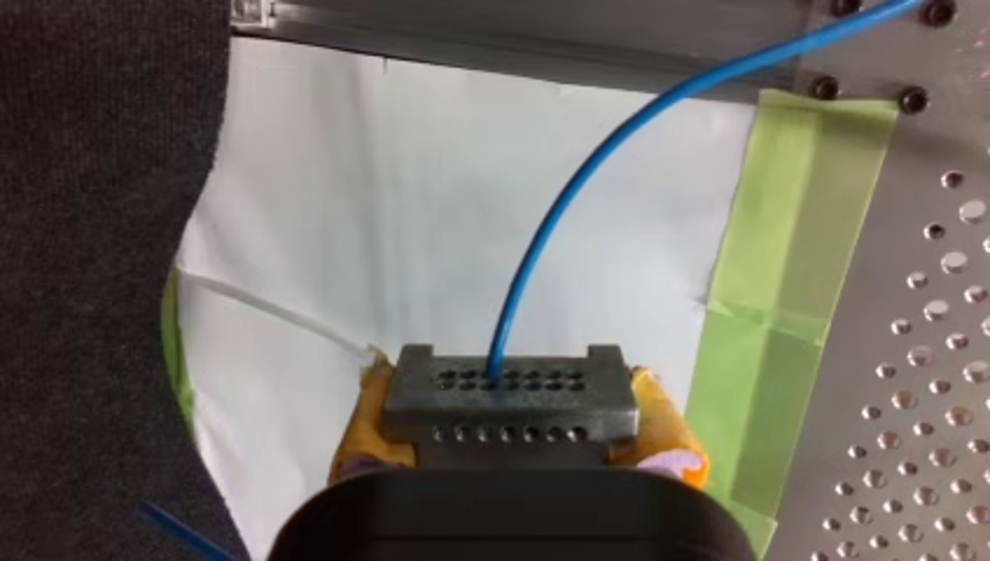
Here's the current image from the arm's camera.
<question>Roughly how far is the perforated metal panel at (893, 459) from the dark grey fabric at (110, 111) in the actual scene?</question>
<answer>Around 41.1 centimeters, point to point.</answer>
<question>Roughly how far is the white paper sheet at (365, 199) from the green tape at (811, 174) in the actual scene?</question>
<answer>About 23.6 centimeters, straight-line.</answer>
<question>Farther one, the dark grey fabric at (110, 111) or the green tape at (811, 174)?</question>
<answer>The dark grey fabric is the farther one.</answer>
